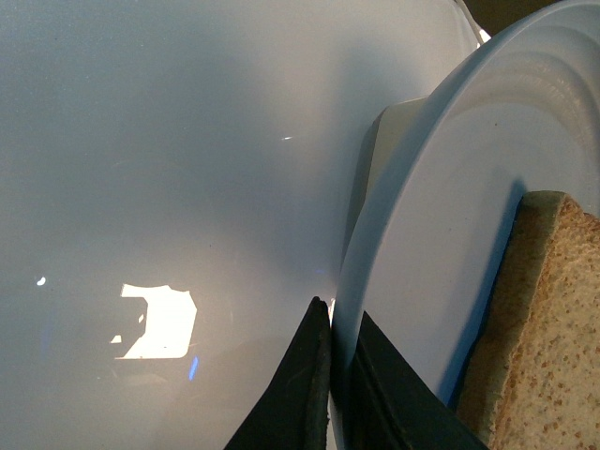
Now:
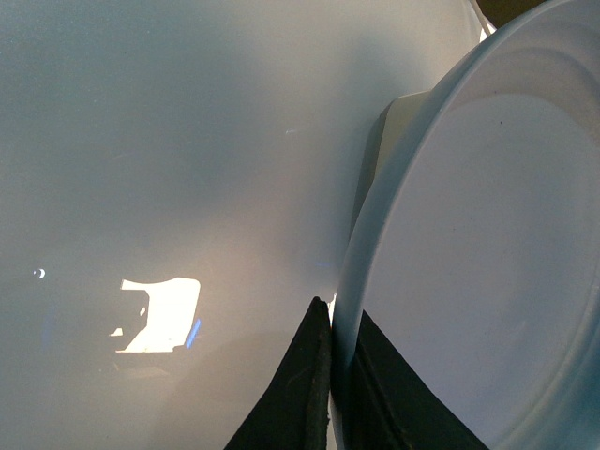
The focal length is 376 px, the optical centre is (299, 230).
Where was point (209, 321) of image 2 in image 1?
[207, 327]
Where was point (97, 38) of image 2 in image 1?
[95, 51]
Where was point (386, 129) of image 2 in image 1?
[381, 136]
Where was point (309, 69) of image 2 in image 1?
[304, 79]
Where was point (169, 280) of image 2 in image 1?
[168, 287]
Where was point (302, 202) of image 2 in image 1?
[298, 208]
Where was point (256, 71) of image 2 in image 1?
[252, 81]
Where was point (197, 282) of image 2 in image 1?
[196, 289]
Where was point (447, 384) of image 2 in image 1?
hidden
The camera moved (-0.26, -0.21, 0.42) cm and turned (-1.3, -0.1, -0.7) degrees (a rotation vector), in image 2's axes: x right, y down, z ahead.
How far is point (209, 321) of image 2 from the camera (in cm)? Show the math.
In image 1: (207, 327)
Lens distortion: small
Without the rotation = (207, 327) rotated by (1.3, 0.1, 0.7) degrees = (207, 317)
Shift in y = 317 - 321 = -4 px, too small to triangulate
Depth ≈ 32.9 cm
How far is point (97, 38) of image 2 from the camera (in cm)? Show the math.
In image 1: (95, 51)
Lens distortion: small
Without the rotation = (95, 51) rotated by (1.3, 0.1, 0.7) degrees = (96, 38)
Shift in x = 96 - 97 = -1 px, too small to triangulate
Depth ≈ 26.4 cm
